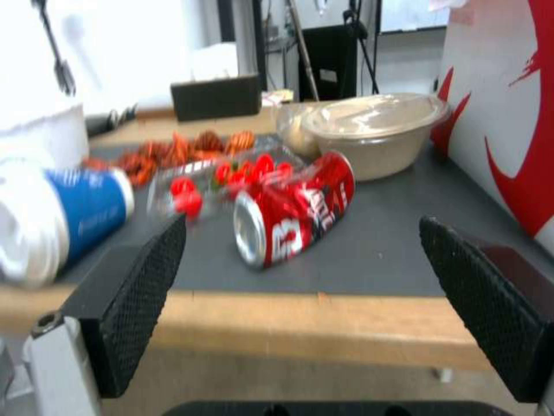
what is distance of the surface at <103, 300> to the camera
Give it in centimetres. Looks like 7.5 centimetres.
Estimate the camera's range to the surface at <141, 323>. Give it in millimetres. It's about 88 millimetres away.
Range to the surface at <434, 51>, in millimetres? It's roughly 2454 millimetres from the lens.
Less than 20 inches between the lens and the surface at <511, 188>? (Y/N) Y
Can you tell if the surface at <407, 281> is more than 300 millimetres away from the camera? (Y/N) N
